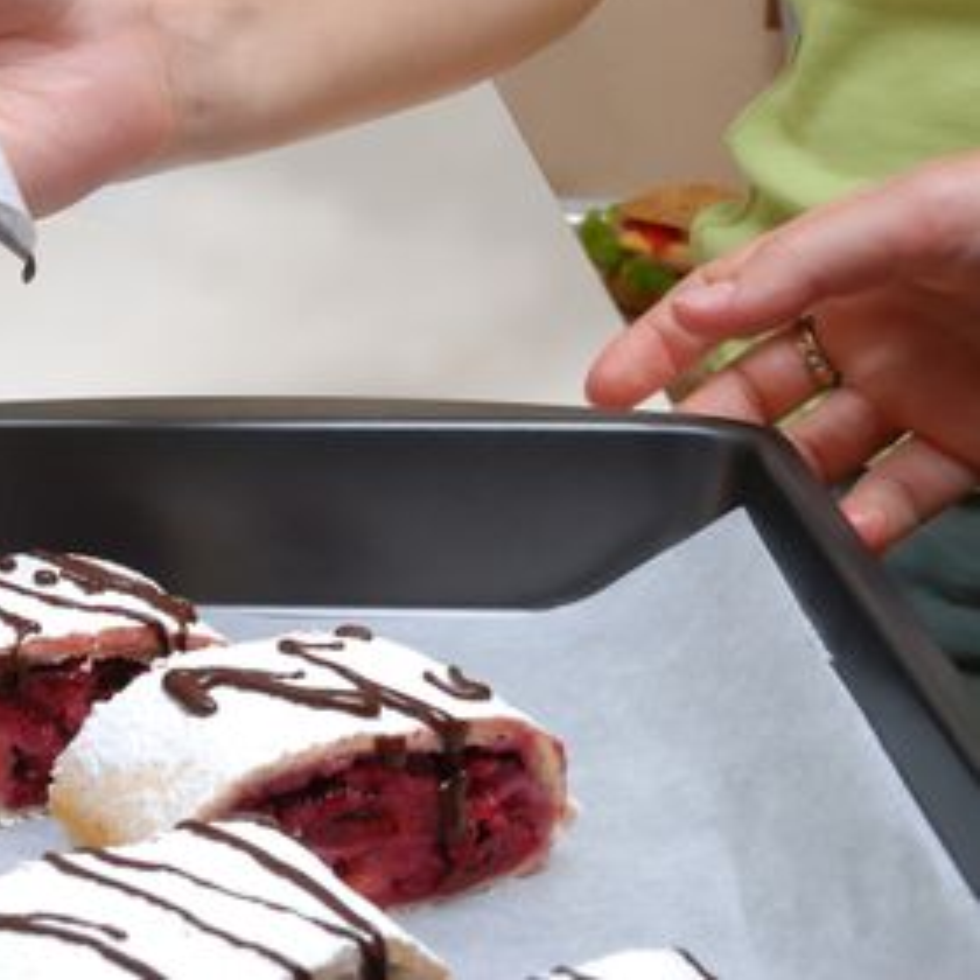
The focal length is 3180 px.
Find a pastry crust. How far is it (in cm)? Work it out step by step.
Position in the image: (278, 733)
Endpoints: (57, 764), (526, 715)
Size in the image = sqrt((526 - 57)^2 + (764 - 715)^2) = 472 px
Physical size ≈ 10.1 cm
Depth = focal length * physical size / size in the image = 3180 * 10.1 / 472 = 68.0 cm
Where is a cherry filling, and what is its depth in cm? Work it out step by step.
Position in the image: (418, 820)
Endpoints: (239, 810), (554, 817)
Size in the image = sqrt((554 - 239)^2 + (817 - 810)^2) = 315 px
Physical size ≈ 6.8 cm
Depth = focal length * physical size / size in the image = 3180 * 6.8 / 315 = 68.6 cm
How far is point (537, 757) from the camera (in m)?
0.69
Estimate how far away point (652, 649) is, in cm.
73.8
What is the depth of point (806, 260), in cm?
72.6
